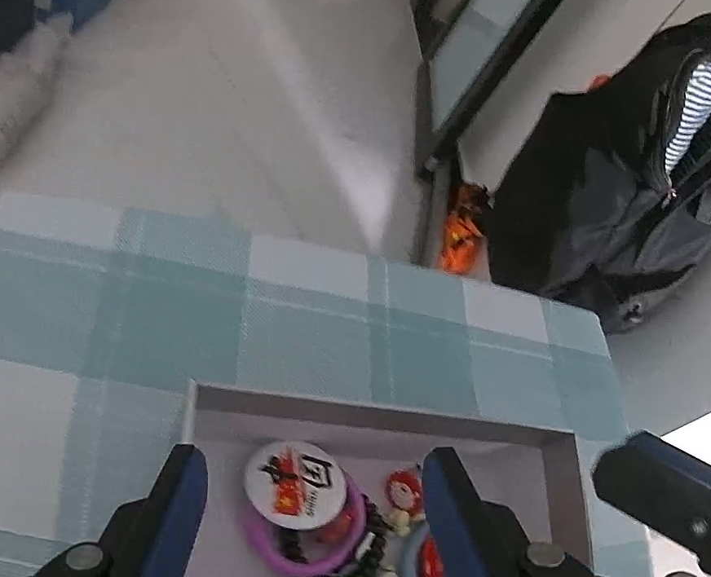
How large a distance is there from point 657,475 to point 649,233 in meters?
0.390

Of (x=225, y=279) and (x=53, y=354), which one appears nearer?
(x=53, y=354)

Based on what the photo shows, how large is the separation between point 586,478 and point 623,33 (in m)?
0.696

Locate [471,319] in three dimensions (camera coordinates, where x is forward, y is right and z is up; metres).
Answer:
(0.318, 0.075, -0.019)

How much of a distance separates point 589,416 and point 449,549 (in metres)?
0.278

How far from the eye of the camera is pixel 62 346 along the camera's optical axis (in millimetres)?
199

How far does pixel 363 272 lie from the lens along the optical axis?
0.981ft

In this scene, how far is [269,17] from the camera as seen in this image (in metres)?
1.348

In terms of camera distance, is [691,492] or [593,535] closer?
[691,492]

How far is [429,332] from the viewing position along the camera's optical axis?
0.297 meters

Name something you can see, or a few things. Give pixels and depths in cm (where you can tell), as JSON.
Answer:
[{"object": "white round badge", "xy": [301, 483], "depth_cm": 19.2}, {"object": "black backpack", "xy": [672, 165]}, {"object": "shallow grey box", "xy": [562, 516], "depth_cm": 21.0}, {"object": "teal-checked table", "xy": [166, 304], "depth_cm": 23.4}, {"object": "purple bracelet", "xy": [268, 548]}, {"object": "small red charm", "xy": [404, 489], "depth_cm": 22.4}]

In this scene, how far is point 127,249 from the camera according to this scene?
0.240 m

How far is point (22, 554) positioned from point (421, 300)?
10.04 inches

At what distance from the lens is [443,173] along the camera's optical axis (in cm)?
106.5

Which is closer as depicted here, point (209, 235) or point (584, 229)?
point (209, 235)

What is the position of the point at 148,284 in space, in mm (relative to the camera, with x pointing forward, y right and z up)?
(235, -102, 4)

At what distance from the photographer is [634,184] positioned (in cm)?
41.9

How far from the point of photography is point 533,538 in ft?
0.723
